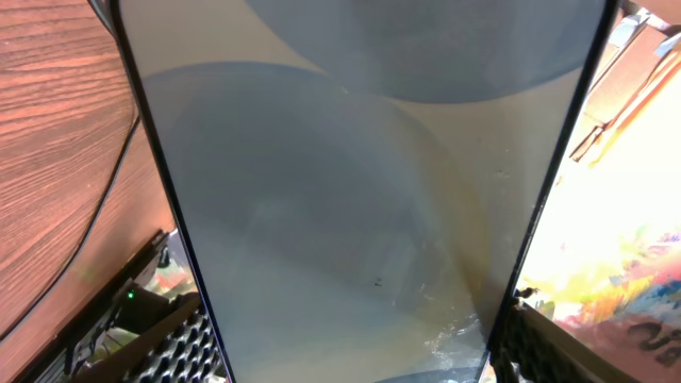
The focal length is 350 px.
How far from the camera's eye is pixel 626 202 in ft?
3.176

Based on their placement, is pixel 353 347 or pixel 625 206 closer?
pixel 353 347

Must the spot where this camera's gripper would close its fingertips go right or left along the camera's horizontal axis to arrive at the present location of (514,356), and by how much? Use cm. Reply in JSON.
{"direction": "right", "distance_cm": 4.2}

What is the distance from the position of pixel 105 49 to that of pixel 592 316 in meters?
1.418

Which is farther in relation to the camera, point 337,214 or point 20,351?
point 20,351

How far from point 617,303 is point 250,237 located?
4.598ft

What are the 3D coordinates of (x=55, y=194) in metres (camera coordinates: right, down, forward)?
(-0.255, 0.002, 0.305)

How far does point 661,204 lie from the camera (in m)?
0.952

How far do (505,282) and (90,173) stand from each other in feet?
1.292

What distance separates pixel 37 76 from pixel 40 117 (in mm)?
33

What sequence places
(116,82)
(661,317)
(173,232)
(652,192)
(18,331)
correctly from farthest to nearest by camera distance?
(661,317)
(652,192)
(173,232)
(18,331)
(116,82)

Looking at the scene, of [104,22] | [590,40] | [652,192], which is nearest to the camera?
[590,40]

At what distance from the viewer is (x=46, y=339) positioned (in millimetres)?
407

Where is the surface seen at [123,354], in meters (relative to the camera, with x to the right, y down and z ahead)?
(-0.038, 0.029, 0.060)

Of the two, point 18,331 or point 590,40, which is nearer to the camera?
point 590,40

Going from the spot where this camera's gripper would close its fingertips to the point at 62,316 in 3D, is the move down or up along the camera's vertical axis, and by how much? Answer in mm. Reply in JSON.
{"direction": "down", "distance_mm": 118}

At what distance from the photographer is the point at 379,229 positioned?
69 millimetres

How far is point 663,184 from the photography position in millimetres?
930

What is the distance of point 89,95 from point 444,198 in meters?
0.334

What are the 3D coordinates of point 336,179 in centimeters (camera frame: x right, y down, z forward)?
(-0.1, -0.2, 6.3)

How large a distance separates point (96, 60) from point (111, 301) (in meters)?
0.363

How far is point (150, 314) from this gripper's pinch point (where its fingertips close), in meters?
0.522

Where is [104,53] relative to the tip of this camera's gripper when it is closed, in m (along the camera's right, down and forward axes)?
(-0.196, -0.149, 0.189)

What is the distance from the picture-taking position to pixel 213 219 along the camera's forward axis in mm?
69

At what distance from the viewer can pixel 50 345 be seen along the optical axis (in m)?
0.420

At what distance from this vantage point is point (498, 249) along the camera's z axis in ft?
0.234

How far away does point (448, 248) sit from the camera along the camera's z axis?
0.235 feet
